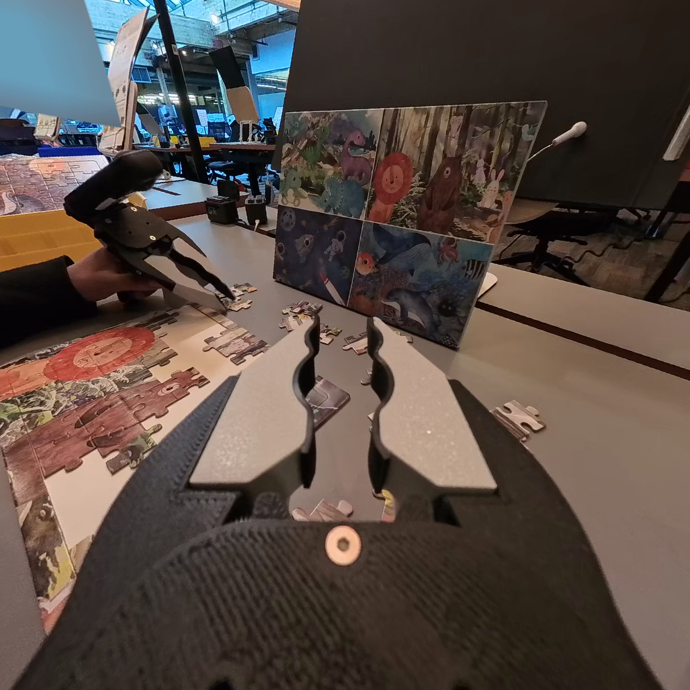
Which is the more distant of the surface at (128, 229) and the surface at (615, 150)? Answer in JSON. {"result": "surface at (128, 229)"}
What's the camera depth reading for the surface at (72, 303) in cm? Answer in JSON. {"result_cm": 34.9}
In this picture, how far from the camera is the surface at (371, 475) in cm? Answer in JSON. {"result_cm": 19.9}
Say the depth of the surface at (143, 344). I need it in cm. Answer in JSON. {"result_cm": 33.0}
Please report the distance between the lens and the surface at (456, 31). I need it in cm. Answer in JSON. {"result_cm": 28.6}
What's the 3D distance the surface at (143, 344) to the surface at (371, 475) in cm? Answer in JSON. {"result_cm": 29.5}
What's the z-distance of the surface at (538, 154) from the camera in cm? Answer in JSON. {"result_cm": 26.5}
